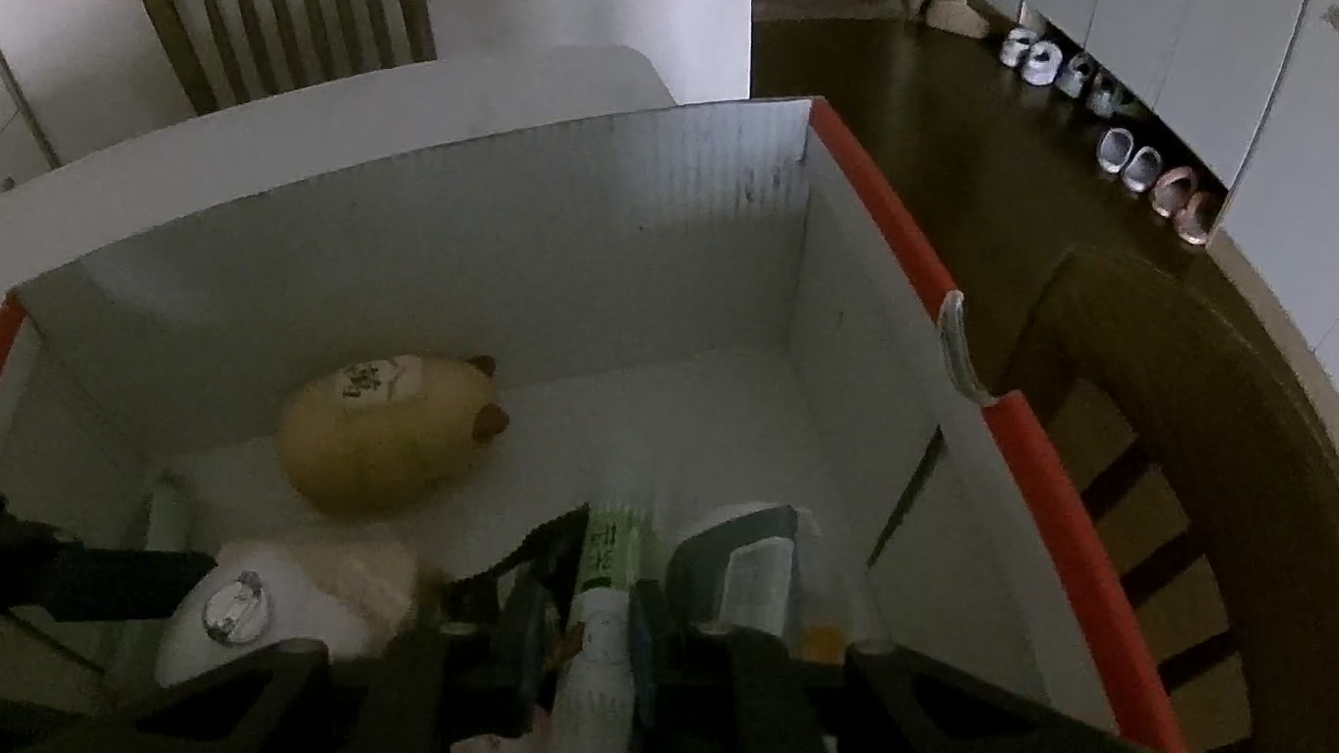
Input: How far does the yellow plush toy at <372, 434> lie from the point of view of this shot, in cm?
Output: The range from the camera to the yellow plush toy at <372, 434> is 22.0 centimetres.
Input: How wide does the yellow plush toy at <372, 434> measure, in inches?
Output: The real-world width of the yellow plush toy at <372, 434> is close to 1.9 inches.
